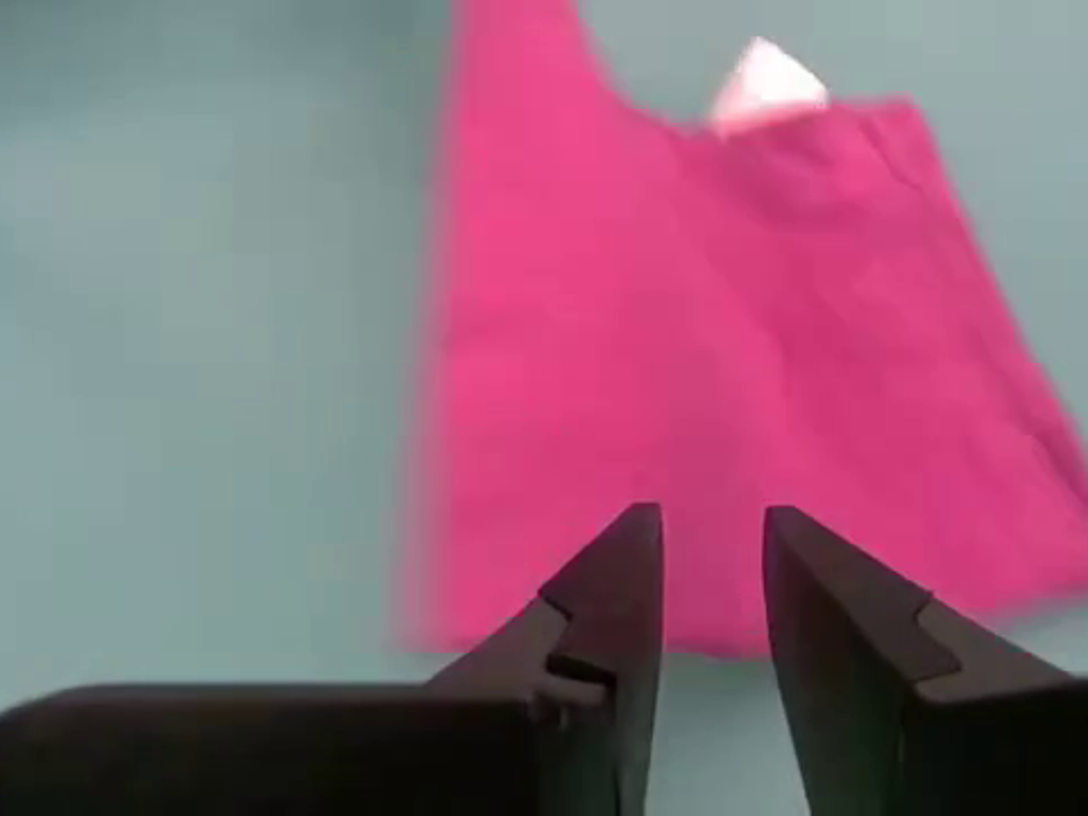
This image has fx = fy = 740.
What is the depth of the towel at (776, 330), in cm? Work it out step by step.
Real span ≈ 22.5 cm
Edge pixels: (432, 323), (1021, 336)
Span in pixels = √((1021 - 432)² + (336 - 323)²) = 589 px
Depth = focal length · real span / span in pixels = 740 · 22.5 / 589 = 28.3 cm
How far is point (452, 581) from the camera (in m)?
0.241
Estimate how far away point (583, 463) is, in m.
0.258
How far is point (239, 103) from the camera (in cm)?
36.4
